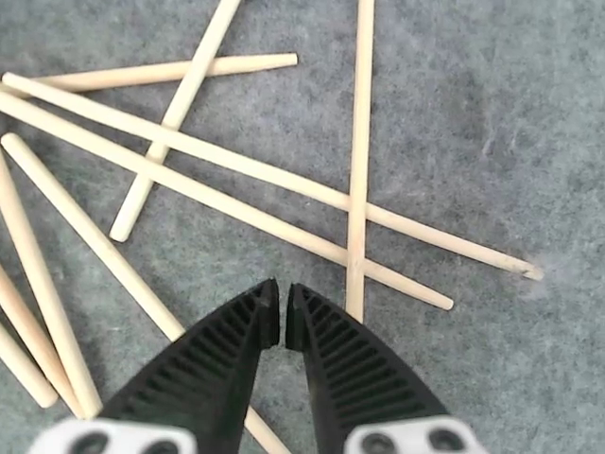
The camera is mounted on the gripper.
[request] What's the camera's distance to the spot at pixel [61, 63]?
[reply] From the viewpoint of this photo, the spot at pixel [61, 63] is 0.142 m away.
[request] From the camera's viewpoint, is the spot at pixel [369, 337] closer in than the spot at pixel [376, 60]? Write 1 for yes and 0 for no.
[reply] 1
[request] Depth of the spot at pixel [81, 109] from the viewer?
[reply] Seen from the camera, the spot at pixel [81, 109] lies at a depth of 0.133 m.
